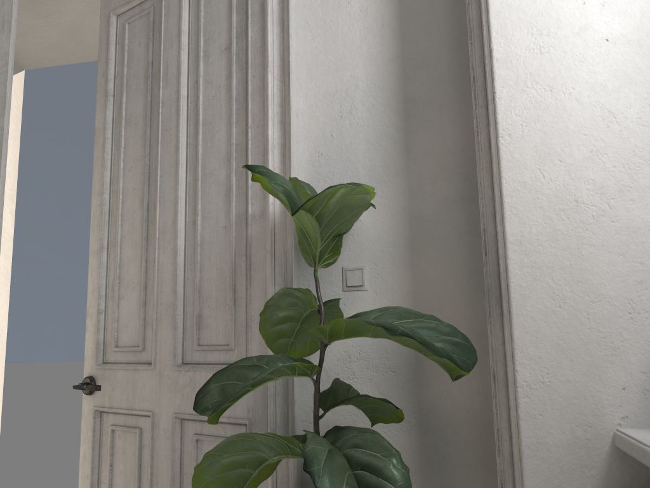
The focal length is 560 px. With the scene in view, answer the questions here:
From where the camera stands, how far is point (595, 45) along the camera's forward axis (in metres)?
1.40

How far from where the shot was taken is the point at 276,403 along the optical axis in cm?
179

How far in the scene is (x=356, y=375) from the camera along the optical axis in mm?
1759

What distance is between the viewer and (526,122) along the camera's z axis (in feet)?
4.61

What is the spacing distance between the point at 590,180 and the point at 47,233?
44.3 metres

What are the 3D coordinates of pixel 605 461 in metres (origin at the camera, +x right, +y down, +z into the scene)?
(0.63, 0.47, 1.26)

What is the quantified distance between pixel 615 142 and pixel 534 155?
0.19m

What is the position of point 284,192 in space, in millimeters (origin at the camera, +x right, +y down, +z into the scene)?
(-80, -109, 1099)

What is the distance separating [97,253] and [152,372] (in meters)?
0.63

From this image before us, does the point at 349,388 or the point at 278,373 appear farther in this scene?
the point at 349,388

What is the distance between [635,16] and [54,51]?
3.02 m

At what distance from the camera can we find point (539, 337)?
1324 mm

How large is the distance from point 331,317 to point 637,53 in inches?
41.3

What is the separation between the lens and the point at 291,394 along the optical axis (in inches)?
69.2

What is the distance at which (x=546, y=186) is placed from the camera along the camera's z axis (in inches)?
54.1

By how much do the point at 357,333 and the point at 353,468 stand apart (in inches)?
12.2

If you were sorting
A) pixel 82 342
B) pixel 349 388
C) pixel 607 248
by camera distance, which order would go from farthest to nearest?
1. pixel 82 342
2. pixel 349 388
3. pixel 607 248

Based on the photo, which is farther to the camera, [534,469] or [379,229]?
[379,229]

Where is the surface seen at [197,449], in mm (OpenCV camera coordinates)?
(-451, 711, 1996)

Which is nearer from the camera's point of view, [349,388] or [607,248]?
[607,248]

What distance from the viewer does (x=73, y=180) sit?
40396 mm

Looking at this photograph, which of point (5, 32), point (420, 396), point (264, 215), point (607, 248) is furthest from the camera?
point (5, 32)

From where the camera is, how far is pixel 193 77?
2.25 metres
